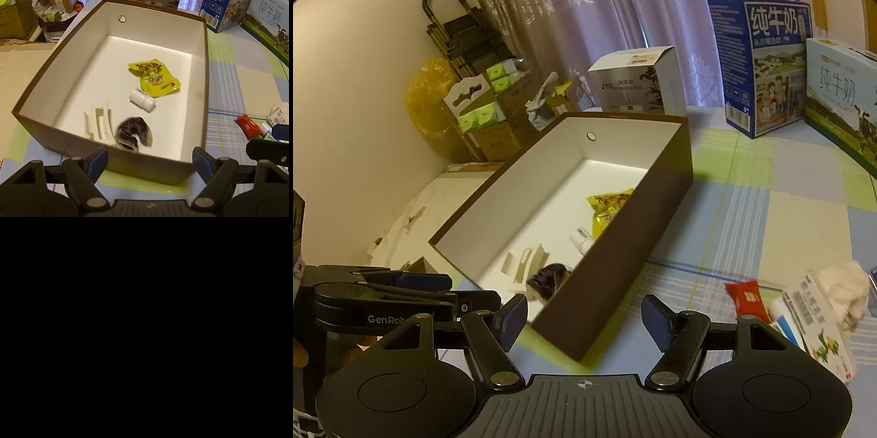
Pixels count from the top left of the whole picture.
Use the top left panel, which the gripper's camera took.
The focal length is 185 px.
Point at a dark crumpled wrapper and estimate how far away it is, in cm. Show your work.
Position in the image: (133, 130)
Endpoints: (115, 143), (149, 127)
Span in pixels = sqrt((149 - 115)**2 + (143 - 127)**2) = 38 px
Physical span ~ 6.0 cm
Distance = focal length * physical span / span in pixels = 185 * 6.0 / 38 = 29.2 cm
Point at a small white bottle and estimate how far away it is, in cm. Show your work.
Position in the image: (142, 100)
Endpoints: (130, 92), (154, 107)
Span in pixels = sqrt((154 - 130)**2 + (107 - 92)**2) = 28 px
Physical span ~ 5.2 cm
Distance = focal length * physical span / span in pixels = 185 * 5.2 / 28 = 34.4 cm
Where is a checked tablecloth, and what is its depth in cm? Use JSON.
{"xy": [241, 86], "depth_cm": 43.1}
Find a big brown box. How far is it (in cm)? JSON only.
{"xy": [205, 71], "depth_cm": 27.2}
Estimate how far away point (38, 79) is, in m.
0.228
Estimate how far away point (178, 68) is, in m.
0.429
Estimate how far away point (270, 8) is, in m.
0.481
